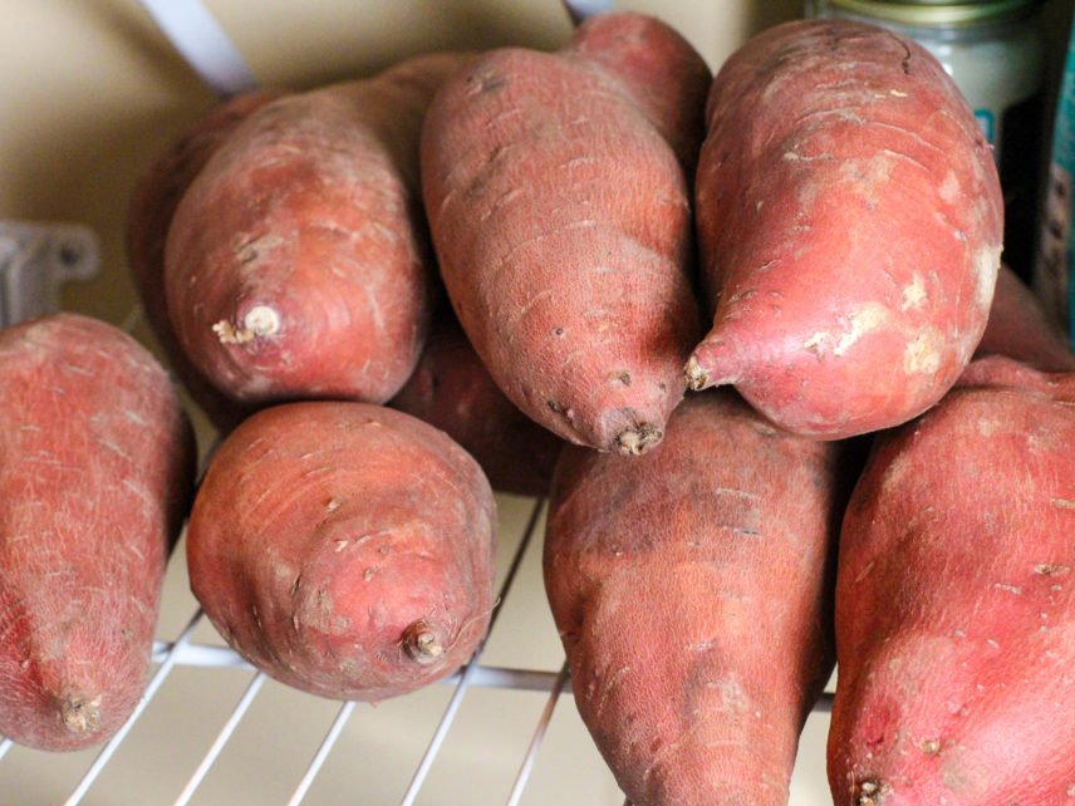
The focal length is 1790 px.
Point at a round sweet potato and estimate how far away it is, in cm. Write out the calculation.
Pixel: (343, 548)
Edges: (207, 471), (485, 630)
Size in the image = √((485 - 207)² + (630 - 471)²) = 320 px
True size ≈ 8.3 cm
Depth = focal length × true size / size in the image = 1790 × 8.3 / 320 = 46.4 cm
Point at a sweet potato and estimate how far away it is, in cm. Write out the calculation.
Pixel: (573, 221)
Edges: (577, 33), (588, 445)
Size in the image = √((588 - 577)² + (445 - 33)²) = 412 px
True size ≈ 11.1 cm
Depth = focal length × true size / size in the image = 1790 × 11.1 / 412 = 48.2 cm
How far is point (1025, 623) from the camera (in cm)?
41.6
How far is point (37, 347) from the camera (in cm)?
51.4
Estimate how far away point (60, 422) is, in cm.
49.7
